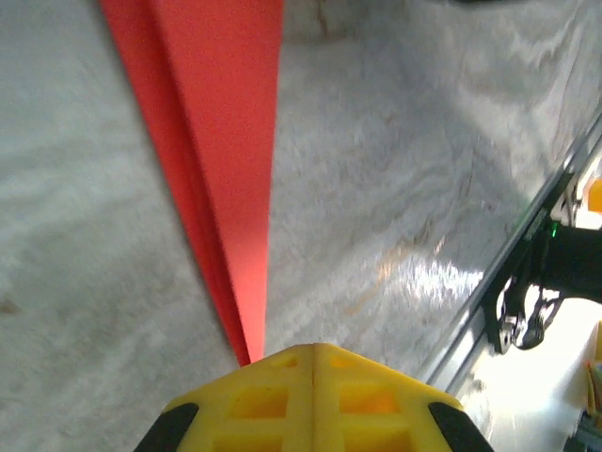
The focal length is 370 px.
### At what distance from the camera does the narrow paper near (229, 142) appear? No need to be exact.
12 centimetres

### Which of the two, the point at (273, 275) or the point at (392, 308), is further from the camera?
the point at (392, 308)

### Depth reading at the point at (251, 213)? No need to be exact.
13 centimetres

